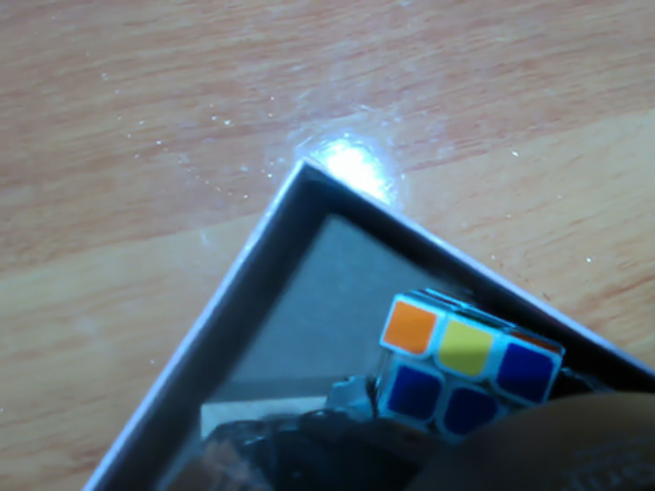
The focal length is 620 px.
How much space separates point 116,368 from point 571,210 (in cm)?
20.4

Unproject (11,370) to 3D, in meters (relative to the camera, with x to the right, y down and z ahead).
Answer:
(-0.135, 0.053, 0.270)

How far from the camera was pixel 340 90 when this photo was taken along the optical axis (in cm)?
26.7

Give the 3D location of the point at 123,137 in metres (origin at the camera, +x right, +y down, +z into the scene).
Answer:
(-0.088, -0.047, 0.272)

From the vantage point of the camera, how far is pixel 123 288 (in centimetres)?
26.9

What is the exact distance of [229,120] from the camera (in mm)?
269

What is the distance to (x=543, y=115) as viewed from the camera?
260 millimetres

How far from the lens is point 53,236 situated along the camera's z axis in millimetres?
272

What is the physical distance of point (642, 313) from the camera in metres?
0.25

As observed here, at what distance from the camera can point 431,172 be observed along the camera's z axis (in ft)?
0.86

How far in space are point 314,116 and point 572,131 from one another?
0.11 meters

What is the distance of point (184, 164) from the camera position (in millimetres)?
270

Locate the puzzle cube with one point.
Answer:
(464, 368)

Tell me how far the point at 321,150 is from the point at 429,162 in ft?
0.15

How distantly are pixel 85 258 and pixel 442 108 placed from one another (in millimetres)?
166
